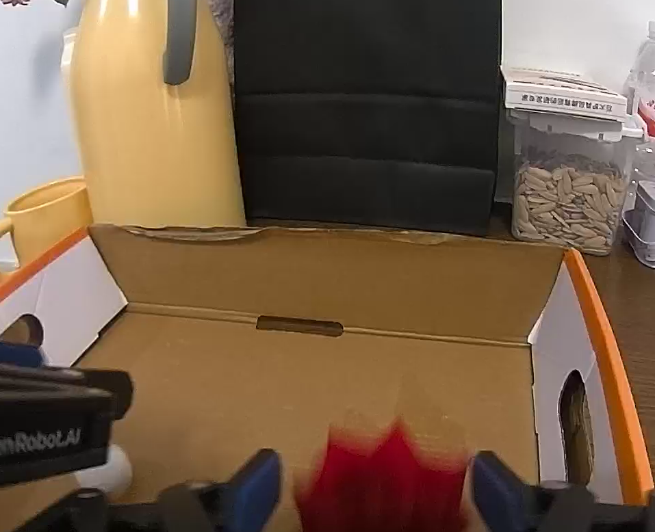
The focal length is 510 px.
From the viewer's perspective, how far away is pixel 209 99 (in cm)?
38.7

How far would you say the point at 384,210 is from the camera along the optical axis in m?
0.476

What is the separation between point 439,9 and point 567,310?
286mm

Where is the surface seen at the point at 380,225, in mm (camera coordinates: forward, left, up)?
(484, -50, 39)

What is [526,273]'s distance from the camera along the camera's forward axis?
0.890 feet

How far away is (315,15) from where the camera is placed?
1.413 feet

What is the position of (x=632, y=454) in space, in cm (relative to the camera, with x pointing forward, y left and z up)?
(12.5, -9.1, -5.4)

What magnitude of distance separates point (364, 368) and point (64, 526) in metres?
0.226

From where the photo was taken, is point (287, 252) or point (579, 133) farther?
point (579, 133)

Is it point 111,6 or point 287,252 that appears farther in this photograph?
point 111,6

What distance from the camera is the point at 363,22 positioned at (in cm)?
41.8

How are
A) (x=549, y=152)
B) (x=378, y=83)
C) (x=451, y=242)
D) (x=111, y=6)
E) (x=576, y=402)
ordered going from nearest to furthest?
(x=576, y=402)
(x=451, y=242)
(x=111, y=6)
(x=549, y=152)
(x=378, y=83)

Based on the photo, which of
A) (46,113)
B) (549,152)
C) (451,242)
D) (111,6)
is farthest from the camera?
(46,113)

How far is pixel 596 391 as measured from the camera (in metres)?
0.171

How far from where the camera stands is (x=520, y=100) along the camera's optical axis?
13.91 inches

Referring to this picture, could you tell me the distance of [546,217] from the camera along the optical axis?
1.365ft

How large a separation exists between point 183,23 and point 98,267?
0.593ft

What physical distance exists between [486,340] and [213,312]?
0.182 meters

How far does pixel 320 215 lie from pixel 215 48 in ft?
0.642

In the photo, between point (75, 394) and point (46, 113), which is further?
point (46, 113)

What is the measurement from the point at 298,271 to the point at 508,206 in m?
0.270

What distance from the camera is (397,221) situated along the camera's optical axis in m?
0.475

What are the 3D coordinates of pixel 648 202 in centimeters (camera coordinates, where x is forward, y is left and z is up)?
(38.3, -27.8, 6.5)
